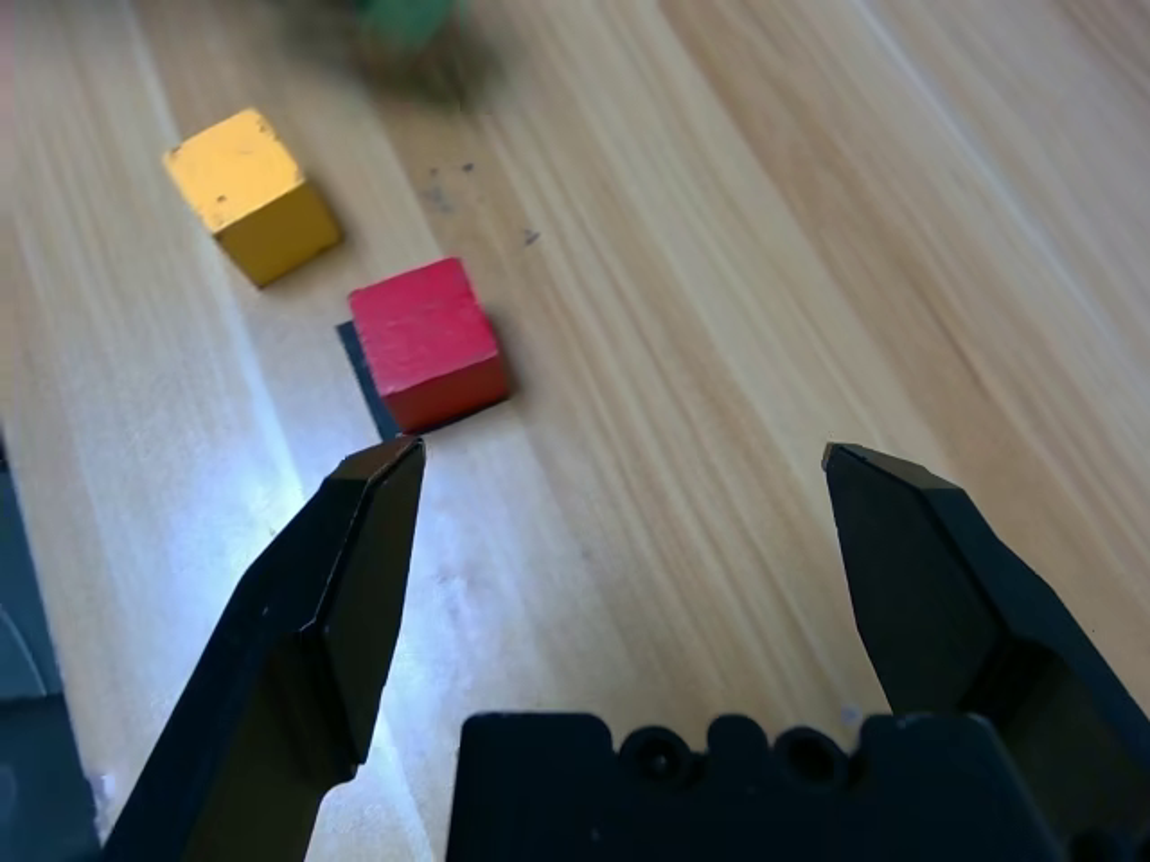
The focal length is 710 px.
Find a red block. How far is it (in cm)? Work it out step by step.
Pixel: (426, 340)
Edge pixels: (403, 274), (456, 419)
Size in pixels = √((456 − 403)² + (419 − 274)²) = 154 px
Actual size ≈ 5.4 cm
Distance from the camera = focal length × actual size / size in pixels = 710 × 5.4 / 154 = 24.9 cm
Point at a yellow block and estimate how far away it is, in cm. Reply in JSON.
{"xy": [252, 194], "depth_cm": 24.4}
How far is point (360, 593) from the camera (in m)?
0.092
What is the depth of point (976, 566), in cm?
8.6
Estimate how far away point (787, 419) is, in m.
0.261
